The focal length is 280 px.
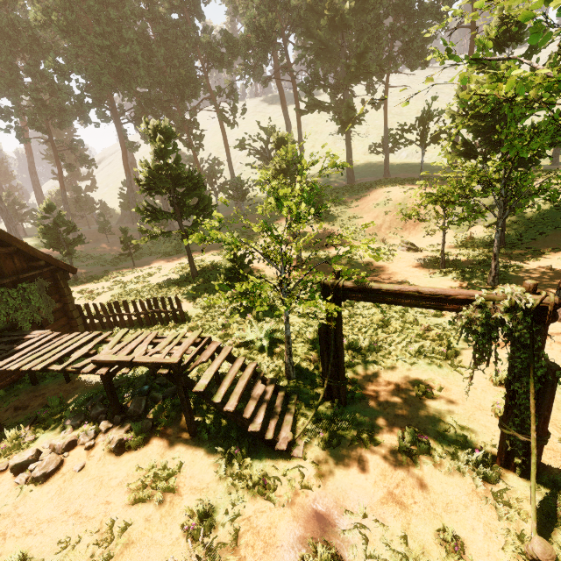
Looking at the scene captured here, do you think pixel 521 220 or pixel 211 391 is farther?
pixel 521 220

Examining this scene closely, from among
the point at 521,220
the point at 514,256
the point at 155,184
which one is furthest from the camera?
the point at 521,220

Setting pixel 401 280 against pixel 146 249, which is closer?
pixel 401 280

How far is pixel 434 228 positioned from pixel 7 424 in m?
28.4

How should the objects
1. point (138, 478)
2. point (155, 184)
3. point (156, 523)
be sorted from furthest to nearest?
point (155, 184), point (138, 478), point (156, 523)

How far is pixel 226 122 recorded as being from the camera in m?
34.0

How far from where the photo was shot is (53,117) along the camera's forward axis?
2941 centimetres

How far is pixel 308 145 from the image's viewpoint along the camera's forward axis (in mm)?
58031

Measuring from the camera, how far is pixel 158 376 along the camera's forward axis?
8.58 m

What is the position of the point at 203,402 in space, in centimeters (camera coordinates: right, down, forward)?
(-206, 328, 752)

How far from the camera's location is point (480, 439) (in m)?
6.11

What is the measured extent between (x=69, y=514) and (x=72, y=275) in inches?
966

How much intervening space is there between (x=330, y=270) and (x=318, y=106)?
24613mm

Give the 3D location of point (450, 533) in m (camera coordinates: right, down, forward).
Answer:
(2.72, 4.03, 4.47)

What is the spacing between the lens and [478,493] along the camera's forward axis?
16.9ft

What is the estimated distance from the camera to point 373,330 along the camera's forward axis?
408 inches

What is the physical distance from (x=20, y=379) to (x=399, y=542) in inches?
518

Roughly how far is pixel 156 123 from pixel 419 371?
16.2 metres

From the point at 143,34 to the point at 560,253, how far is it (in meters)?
43.1

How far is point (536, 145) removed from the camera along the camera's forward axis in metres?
9.05

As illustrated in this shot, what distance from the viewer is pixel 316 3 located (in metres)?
29.3

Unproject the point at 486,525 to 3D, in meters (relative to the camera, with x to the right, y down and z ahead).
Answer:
(3.43, 4.09, 4.68)

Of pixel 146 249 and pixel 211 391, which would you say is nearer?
pixel 211 391
